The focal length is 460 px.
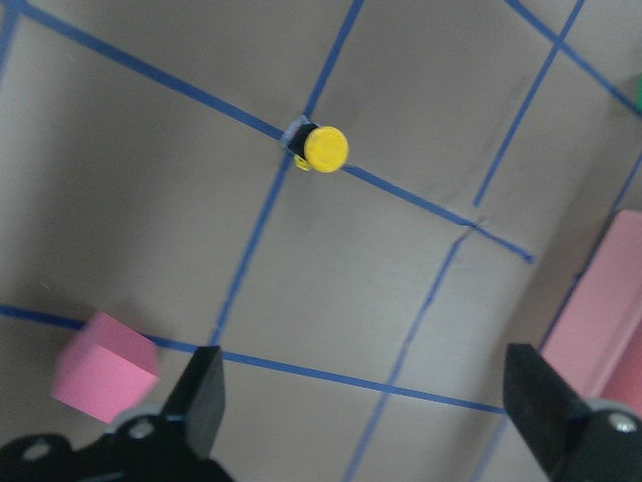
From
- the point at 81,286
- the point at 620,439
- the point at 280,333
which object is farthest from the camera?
the point at 280,333

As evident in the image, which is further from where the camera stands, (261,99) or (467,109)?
(467,109)

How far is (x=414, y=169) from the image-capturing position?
0.48m

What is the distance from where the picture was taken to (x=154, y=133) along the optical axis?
418mm

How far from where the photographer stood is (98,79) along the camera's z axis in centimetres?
38.8

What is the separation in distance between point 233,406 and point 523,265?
1.117ft

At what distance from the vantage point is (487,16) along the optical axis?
1.545 ft

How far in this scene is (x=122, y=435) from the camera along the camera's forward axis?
0.315 feet

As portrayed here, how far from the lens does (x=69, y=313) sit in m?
0.44

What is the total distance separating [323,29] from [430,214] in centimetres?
21.3

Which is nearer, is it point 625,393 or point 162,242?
point 162,242

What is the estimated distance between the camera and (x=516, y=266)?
1.634 ft

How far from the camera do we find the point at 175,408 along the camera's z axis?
106 millimetres

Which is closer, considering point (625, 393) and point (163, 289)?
point (163, 289)

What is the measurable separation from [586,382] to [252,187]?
16.50 inches

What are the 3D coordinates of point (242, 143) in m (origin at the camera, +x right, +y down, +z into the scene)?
(-0.081, -0.094, 0.450)

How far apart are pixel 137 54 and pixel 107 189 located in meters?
0.12

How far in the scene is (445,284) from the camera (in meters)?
0.49

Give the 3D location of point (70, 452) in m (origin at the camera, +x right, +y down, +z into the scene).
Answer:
(-0.051, 0.042, 0.092)

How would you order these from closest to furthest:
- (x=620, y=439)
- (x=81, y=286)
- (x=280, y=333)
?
(x=620, y=439) → (x=81, y=286) → (x=280, y=333)

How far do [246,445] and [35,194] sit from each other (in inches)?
12.41

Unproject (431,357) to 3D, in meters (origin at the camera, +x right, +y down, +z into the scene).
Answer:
(0.114, 0.126, 0.497)

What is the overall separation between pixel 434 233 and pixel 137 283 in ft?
0.99
